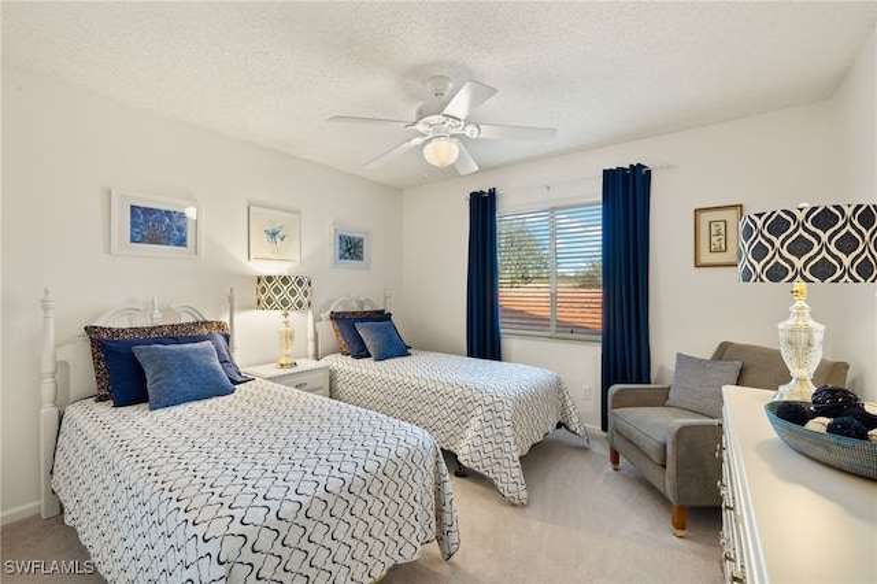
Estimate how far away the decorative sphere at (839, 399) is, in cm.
106.7
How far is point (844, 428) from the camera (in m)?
0.922
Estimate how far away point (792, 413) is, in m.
1.081
